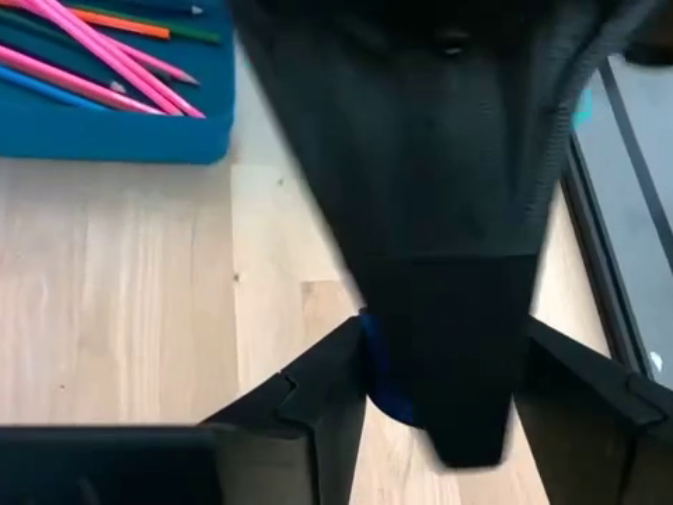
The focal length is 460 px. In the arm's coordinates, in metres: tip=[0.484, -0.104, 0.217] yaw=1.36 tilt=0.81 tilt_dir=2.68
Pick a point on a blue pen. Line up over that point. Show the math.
Blue pen: at (39, 84)
Going straight down, the gripper lands at: (320, 411)
Gap right in the picture ≈ -0.219 m
Gap up in the picture ≈ 0.213 m
Picture right, in the arm's axes = (cos(yaw), sin(yaw)) = (cos(1.36), sin(1.36)) = (0.209, 0.978)
Picture up, in the arm's axes = (-sin(yaw), cos(yaw)) = (-0.978, 0.209)
Move = gap right × picture right + gap up × picture up = -0.219 × (0.209, 0.978) + 0.213 × (-0.978, 0.209) = (-0.254, -0.170) m
New position = tip + move = (0.484, -0.104) + (-0.254, -0.170) = (0.230, -0.274) m
Length of the move = √((-0.254)² + (-0.170)²) = 0.306 m
Lined up already (within 0.02 m)? 0.306 ≥ 0.02, so no
